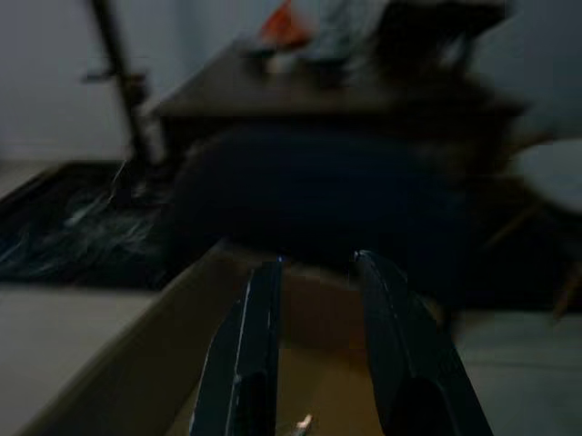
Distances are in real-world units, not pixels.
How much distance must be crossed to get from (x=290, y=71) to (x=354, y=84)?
199 millimetres

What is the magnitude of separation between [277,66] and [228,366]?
970 mm

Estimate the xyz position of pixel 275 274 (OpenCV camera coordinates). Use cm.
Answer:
(-0.4, 1.6, 9.5)

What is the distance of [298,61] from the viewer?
948mm

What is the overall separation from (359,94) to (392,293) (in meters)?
0.74

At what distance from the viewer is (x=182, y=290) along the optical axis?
0.46m

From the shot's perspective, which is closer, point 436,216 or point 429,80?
point 436,216

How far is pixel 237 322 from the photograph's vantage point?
7.6 centimetres

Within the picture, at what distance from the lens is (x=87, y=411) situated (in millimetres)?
356

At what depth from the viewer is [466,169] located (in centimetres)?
81.3

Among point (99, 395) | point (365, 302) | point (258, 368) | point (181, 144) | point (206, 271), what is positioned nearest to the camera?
point (258, 368)

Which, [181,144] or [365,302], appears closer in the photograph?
[365,302]

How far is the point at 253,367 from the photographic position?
0.07 meters

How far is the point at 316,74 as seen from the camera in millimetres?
875

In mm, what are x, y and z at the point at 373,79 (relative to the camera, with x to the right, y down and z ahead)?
(182, -300, 818)

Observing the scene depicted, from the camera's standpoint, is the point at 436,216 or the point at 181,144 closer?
the point at 436,216

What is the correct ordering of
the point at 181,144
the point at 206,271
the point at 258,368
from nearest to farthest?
the point at 258,368, the point at 206,271, the point at 181,144

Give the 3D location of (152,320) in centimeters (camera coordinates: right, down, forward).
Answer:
(-16.0, 12.2, 42.0)

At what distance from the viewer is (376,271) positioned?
0.292ft

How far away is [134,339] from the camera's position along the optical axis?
0.40m

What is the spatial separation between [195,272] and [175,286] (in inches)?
1.55

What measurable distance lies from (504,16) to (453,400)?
1198mm
